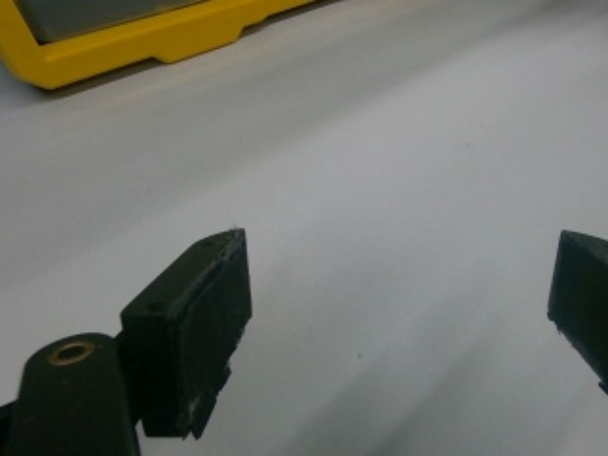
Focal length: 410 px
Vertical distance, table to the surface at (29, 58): 1 inch
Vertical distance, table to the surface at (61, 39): 1 inch
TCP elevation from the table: 2 inches
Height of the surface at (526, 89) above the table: 0 inches
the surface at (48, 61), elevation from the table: 1 inch
